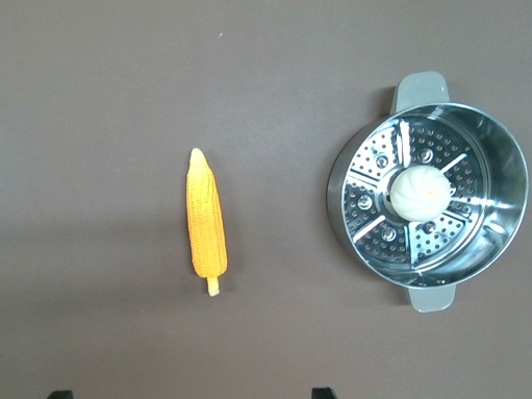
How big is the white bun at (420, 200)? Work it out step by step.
Physical size: about 7.8 cm
Edge pixels: (420, 165), (420, 222)
Size in pixels = 222 - 165 = 57 px
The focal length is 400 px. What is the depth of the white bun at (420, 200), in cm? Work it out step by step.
Depth = focal length * physical size / size in pixels = 400 * 7.8 / 57 = 54.7 cm
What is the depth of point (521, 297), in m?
0.609
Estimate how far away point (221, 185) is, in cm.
58.3
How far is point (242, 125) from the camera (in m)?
0.567
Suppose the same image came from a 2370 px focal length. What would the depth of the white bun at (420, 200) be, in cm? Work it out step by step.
Depth = focal length * physical size / size in pixels = 2370 * 7.8 / 57 = 324.3 cm
